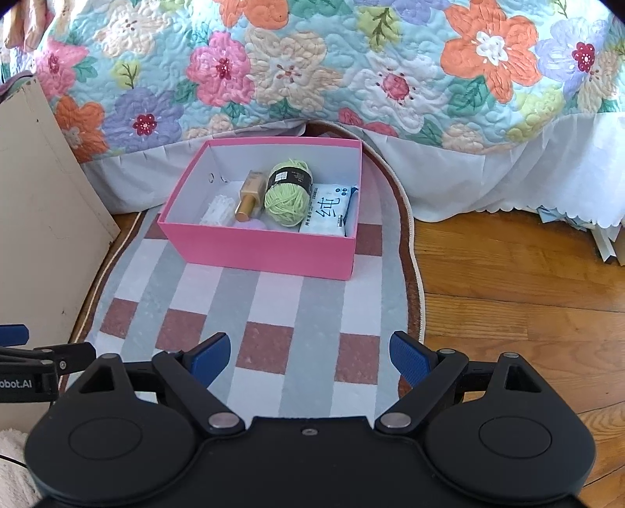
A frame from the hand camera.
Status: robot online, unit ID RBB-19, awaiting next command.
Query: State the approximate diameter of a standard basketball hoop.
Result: A standard basketball hoop is about 46 centimeters (18 inches) in diameter.
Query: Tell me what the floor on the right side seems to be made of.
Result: Wood planks
Query: farther from camera: the spot at pixel (154, 153) than the spot at pixel (261, 85)? Return a boolean.
Result: true
Query: What's the distance from my viewpoint to the white wipes pack at (327, 211)?
Result: 481 millimetres
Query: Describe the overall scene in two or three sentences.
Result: A pink box holding a few small items, including a ball of green yarn and a small white packet, sits on a checked mat over a wooden floor. Behind it hangs a colorful floral quilt with a white edge. Black gripper parts with blue pads fill the bottom of the view.
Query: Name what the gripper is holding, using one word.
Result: Nothing
Query: Please tell me the depth of the pink box at (266, 250) as seen from the camera.
Result: 400 millimetres
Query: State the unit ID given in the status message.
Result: RBB-19
Query: The white wipes pack at (327, 211) and the pink box at (266, 250): distance?
Result: 141 millimetres
